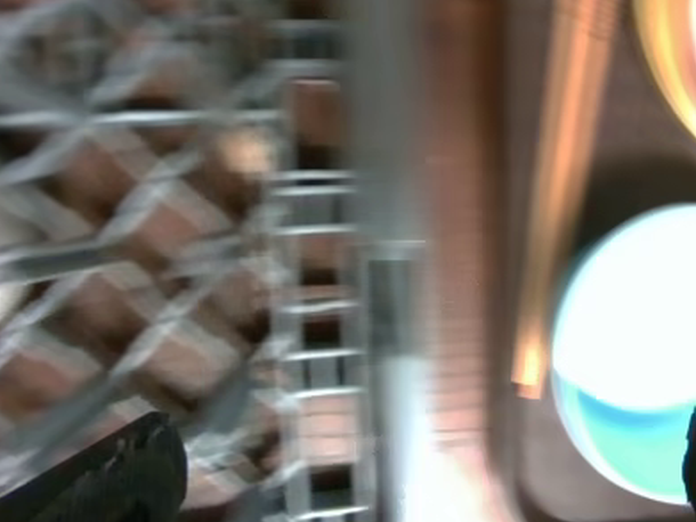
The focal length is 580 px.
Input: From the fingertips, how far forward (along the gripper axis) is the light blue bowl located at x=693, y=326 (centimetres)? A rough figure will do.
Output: The approach-axis offset between the TCP and the light blue bowl located at x=693, y=326 is 16 cm.
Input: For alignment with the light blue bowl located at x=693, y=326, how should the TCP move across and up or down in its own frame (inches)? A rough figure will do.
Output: Aligning the claw with the light blue bowl located at x=693, y=326 in the end effector's frame takes 5 in to the right and 4 in down.
